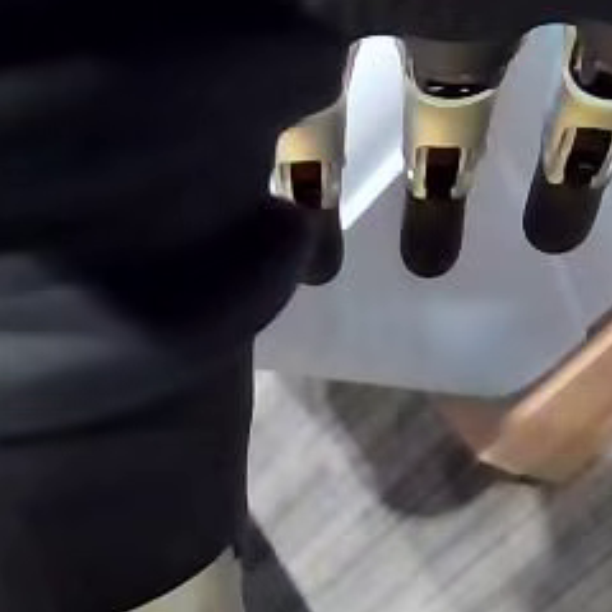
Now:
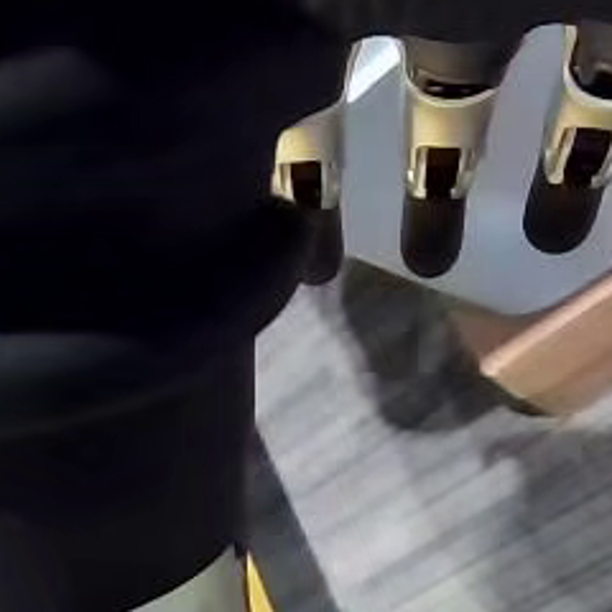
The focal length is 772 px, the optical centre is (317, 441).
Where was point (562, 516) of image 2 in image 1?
[581, 581]
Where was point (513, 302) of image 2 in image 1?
[492, 385]
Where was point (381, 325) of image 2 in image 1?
[369, 414]
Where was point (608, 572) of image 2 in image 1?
out of view
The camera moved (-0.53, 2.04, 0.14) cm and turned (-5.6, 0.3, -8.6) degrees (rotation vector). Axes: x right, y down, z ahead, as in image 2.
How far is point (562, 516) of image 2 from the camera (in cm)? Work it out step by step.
Same point in image 1: (581, 581)
Lens distortion: small
With the camera's turn undone = (581, 581) rotated by (5.6, -0.3, 8.6) degrees = (555, 541)
Shift in y = 541 - 516 = 25 px
Pixels from centre = 541 - 441 = 100 px
Depth = (focal length * move down - pixels from centre * move ahead) / shift = (772 * 2.04 - 100 * 0.14) / 25 = (1574.88 - 14) / 25 = 1560.88 / 25 = 62.4 cm
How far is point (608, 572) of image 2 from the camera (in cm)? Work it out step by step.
Same point in image 1: out of view, so can't triangulate
Depth by eye ≈ 60.5 cm
